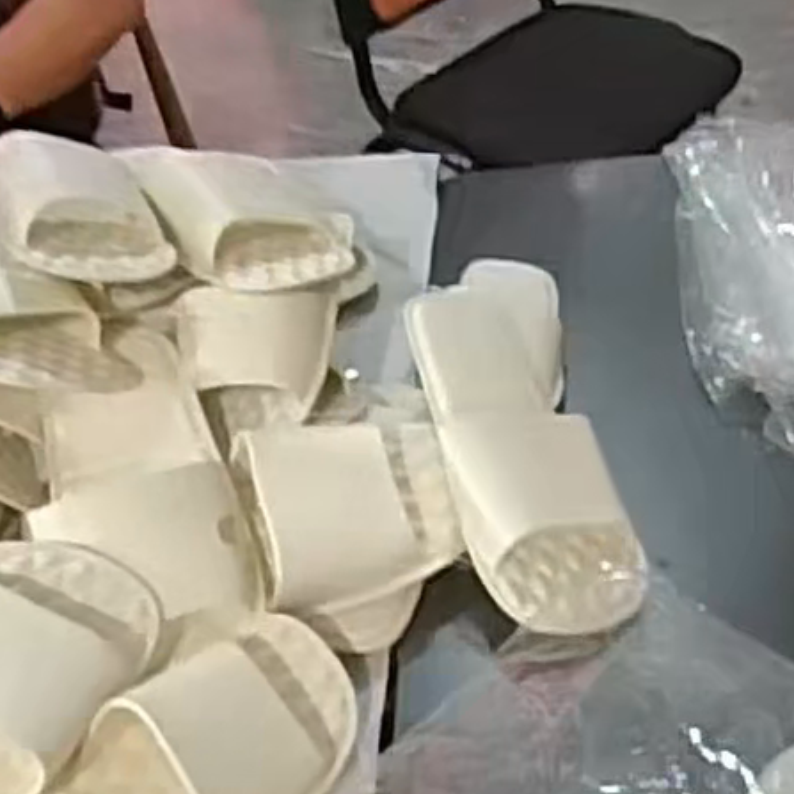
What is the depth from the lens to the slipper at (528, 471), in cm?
77.0
